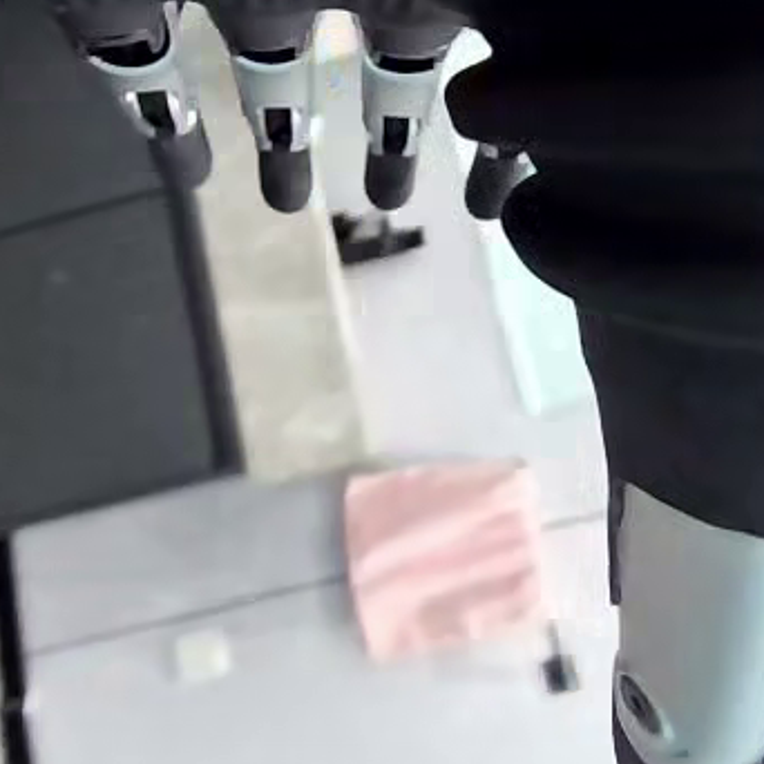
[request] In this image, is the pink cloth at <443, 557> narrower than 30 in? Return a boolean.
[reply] True
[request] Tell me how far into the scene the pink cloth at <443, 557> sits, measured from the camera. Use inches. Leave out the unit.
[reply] 44.4
